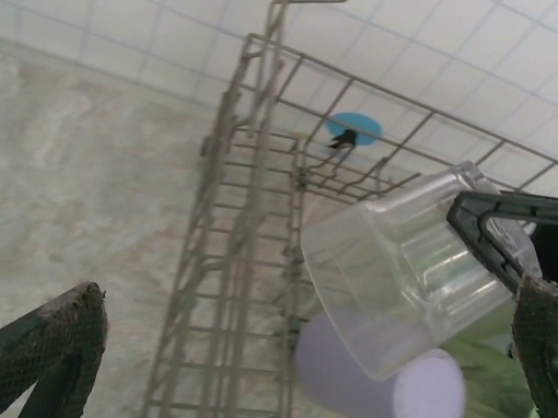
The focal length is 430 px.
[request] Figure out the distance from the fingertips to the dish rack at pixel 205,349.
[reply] 33.6 cm
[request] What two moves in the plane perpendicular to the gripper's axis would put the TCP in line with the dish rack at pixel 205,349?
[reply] 9.3 cm left, 25.9 cm down
